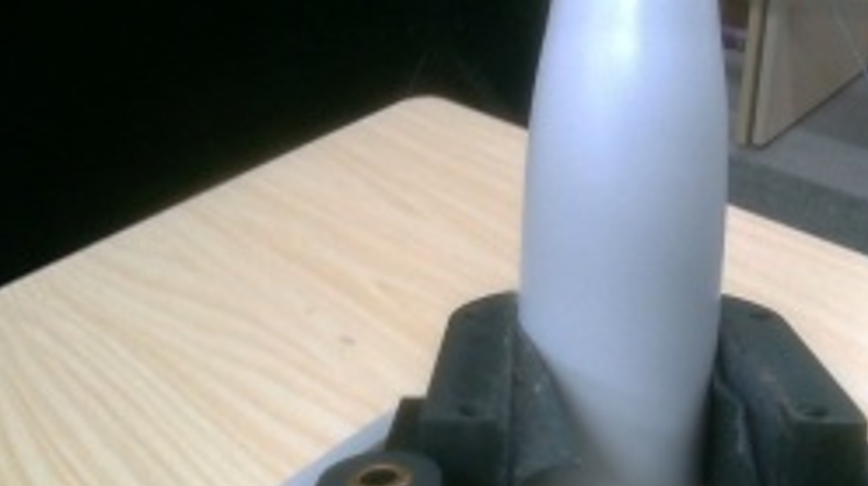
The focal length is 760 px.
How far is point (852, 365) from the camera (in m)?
0.322
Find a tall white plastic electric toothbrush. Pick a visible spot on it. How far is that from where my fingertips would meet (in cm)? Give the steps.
Where the fingertips would meet: at (597, 348), depth: about 11.2 cm
Tall white plastic electric toothbrush: at (624, 201), depth: about 8.4 cm
Forward = object depth - fingertip depth = 8.4 - 11.2 = -2.8 cm
Right of the fingertips: about 0.1 cm
Down from the fingertips: about -1.8 cm
Distance = sqrt(forward^2 + right^2 + down^2) = sqrt((-2.8)^2 + 0.1^2 + (-1.8)^2) = 3.3 cm
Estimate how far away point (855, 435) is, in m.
0.071
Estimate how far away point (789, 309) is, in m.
0.352
